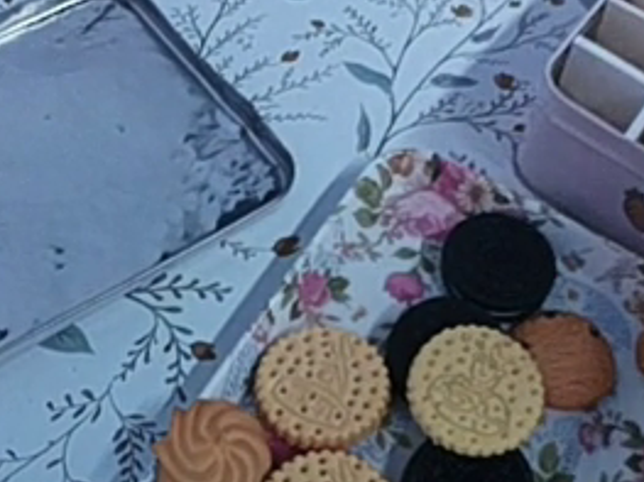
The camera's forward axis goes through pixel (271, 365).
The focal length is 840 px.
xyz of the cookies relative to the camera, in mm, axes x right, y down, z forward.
(70, 8, 280)
